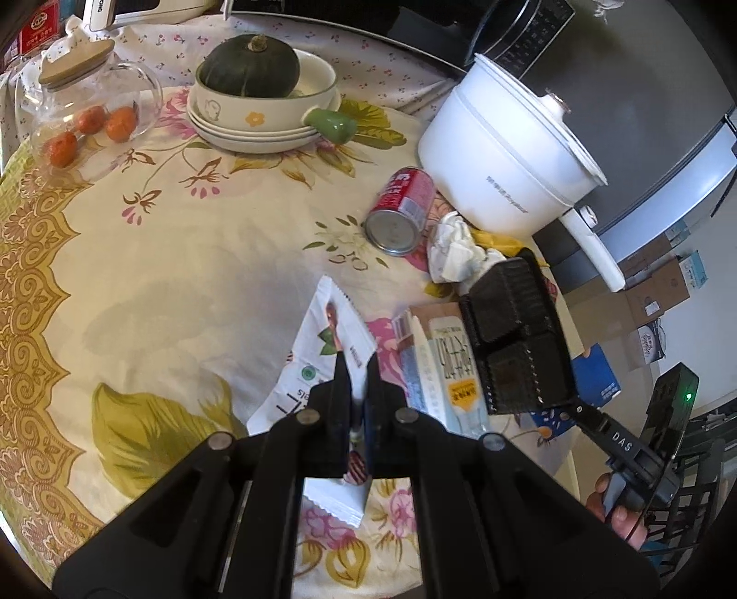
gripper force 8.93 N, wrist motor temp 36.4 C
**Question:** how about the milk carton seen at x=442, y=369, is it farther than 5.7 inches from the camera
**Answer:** Yes.

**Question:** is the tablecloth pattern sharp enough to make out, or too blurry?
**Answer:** sharp enough to make out

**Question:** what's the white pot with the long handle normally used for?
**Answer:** cooking food

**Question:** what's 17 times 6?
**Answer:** 102

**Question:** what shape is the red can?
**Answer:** The red can is a cylinder.

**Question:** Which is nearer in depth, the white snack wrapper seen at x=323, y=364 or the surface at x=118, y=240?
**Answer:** The white snack wrapper seen at x=323, y=364.

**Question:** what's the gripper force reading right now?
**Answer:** The gripper force reads 8.93 N.

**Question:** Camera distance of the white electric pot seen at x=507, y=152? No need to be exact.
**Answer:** 9 inches.

